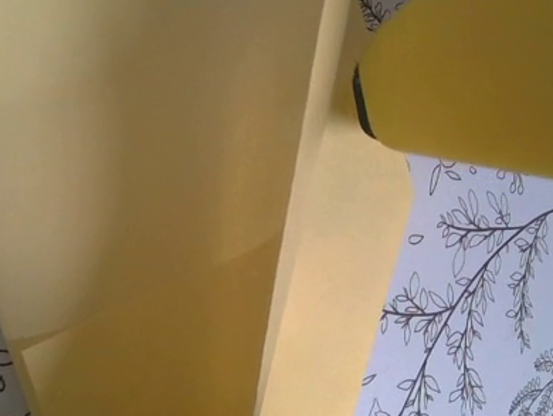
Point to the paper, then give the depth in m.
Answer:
[158,162], 0.099 m

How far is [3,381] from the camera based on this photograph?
7.9 centimetres

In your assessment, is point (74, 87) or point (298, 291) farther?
point (298, 291)

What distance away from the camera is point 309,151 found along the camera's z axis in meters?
0.122

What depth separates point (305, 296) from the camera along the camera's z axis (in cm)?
11.7

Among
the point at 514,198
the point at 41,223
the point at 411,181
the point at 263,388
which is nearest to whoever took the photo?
the point at 41,223

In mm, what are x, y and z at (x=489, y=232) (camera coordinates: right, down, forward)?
(60, 7, 160)

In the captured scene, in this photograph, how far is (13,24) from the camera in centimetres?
8.7

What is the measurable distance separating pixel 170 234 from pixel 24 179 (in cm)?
2.7

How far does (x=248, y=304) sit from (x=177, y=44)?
0.169 feet

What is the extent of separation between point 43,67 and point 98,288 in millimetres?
37

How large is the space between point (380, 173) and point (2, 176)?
8.4cm

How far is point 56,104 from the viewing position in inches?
3.53

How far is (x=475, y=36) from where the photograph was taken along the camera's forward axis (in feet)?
0.209

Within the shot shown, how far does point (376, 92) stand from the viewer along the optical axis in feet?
0.253

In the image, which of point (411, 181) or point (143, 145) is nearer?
point (143, 145)

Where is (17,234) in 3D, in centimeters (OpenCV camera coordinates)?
(-4.0, 0.4, 8.3)

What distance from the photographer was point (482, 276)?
0.511ft
